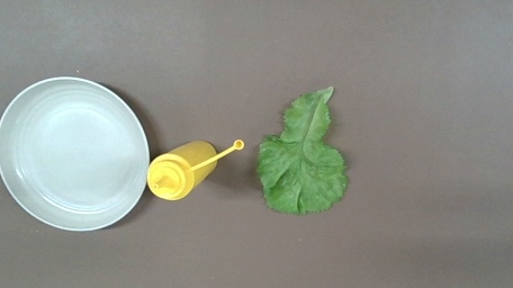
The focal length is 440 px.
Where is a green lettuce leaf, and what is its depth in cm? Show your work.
Pixel: (300, 171)
Endpoints: (291, 106), (308, 211)
Apparent span = sqrt((308 - 291)**2 + (211 - 106)**2) = 106 px
Real span ~ 13.9 cm
Distance from the camera = focal length * real span / apparent span = 440 * 13.9 / 106 = 57.7 cm
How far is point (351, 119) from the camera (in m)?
0.56
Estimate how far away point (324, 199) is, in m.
0.57
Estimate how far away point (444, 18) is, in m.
0.54
